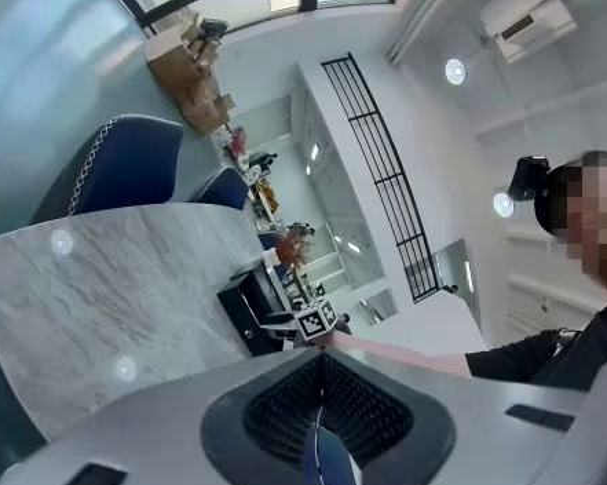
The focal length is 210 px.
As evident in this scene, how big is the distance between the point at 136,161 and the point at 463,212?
5.566m

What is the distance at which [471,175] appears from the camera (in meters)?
3.922

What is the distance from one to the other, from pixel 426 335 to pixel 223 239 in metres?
3.946

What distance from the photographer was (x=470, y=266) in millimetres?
4350

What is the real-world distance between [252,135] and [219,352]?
21.564 feet

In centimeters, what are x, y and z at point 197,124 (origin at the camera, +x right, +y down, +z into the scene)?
(-178.0, -194.4, 301.2)

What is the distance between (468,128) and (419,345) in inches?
197.41

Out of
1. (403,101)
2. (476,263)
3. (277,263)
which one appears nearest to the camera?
(277,263)

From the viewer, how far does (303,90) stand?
421.8 cm

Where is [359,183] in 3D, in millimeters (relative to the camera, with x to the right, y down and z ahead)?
(1168, -1227, 4137)

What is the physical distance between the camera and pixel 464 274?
468.3 cm

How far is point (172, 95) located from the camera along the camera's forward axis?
2.489m

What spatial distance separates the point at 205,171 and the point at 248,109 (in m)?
2.516

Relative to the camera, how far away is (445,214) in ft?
13.534

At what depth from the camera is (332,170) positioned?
4763mm

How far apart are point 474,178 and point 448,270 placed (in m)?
2.446

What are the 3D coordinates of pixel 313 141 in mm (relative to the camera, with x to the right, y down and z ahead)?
(227, -2632, 5073)

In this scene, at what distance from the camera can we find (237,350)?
44.3 centimetres

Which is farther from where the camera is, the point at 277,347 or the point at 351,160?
the point at 351,160

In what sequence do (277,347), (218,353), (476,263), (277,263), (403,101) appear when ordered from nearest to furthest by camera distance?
1. (218,353)
2. (277,347)
3. (277,263)
4. (403,101)
5. (476,263)

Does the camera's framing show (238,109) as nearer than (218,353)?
No

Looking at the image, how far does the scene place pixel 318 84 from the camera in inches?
149.89
